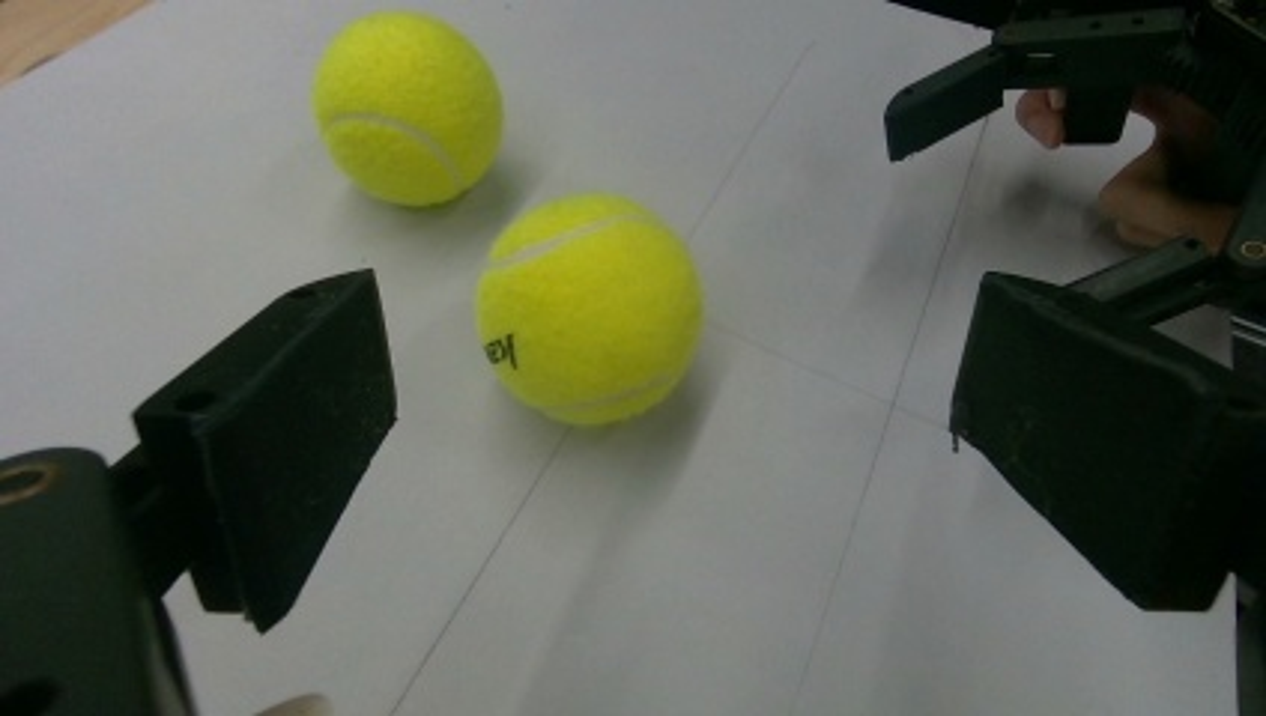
Prompt: Find the true width of the tennis ball seen at [592, 293]. (in cm)
Response: 6.2 centimeters

